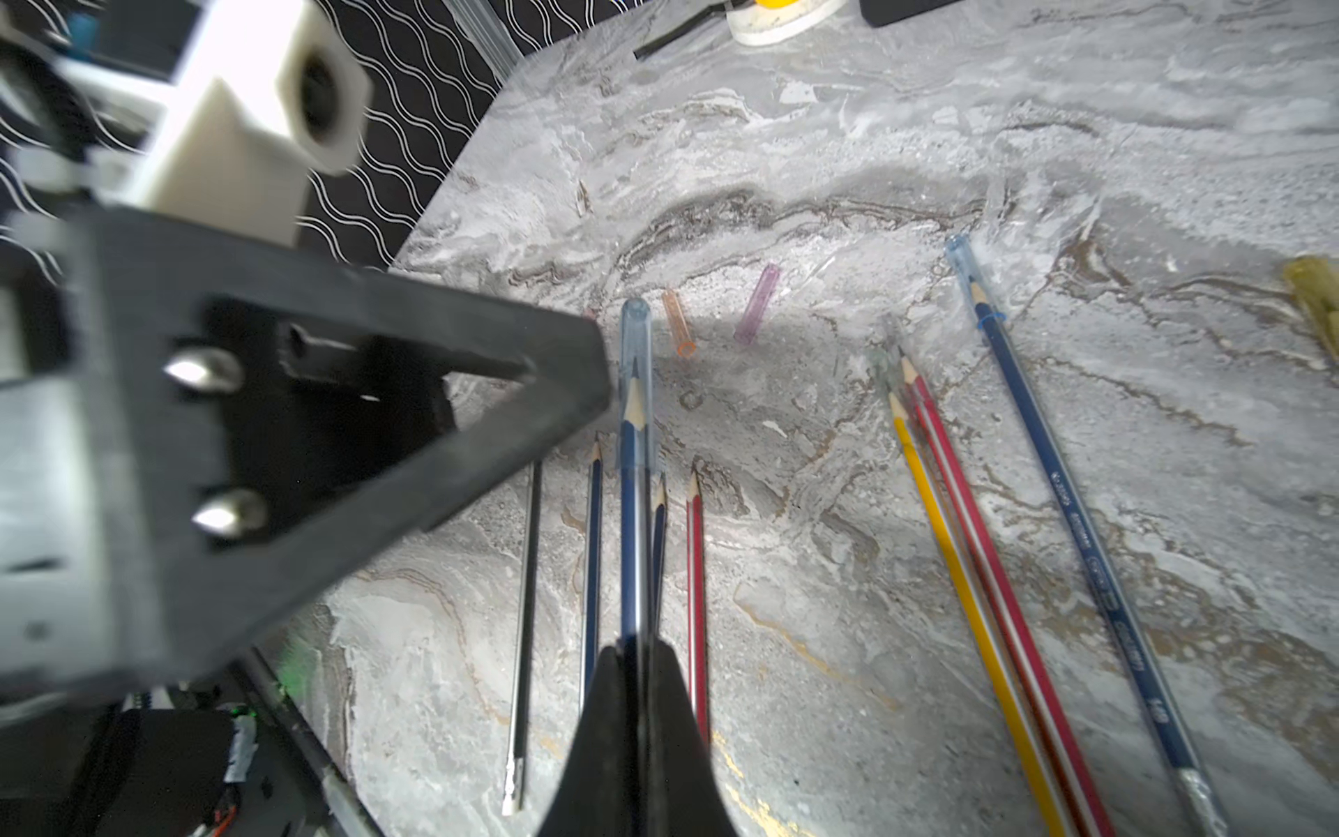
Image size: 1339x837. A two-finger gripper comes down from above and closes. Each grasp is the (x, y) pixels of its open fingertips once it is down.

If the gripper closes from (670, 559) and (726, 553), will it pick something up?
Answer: Yes

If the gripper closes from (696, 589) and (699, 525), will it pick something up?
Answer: No

